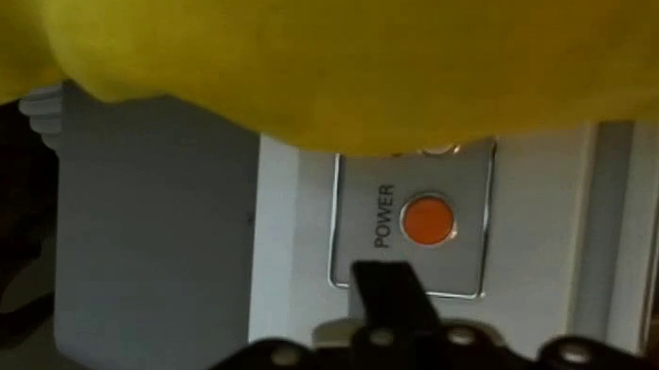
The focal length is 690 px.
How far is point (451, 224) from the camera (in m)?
0.214
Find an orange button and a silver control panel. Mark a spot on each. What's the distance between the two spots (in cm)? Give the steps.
Orange button: pixel (427, 220), depth ≈ 21.5 cm
Silver control panel: pixel (465, 259), depth ≈ 21.6 cm
Offset across the image ≈ 1.7 cm
Depth offset = 21.6 - 21.5 = 0.1 cm
Distance = sqrt(offset across the image^2 + depth offset^2) = sqrt(1.7^2 + 0.1^2) = 1.7 cm
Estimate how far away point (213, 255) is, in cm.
27.3
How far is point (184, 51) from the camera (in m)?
0.137
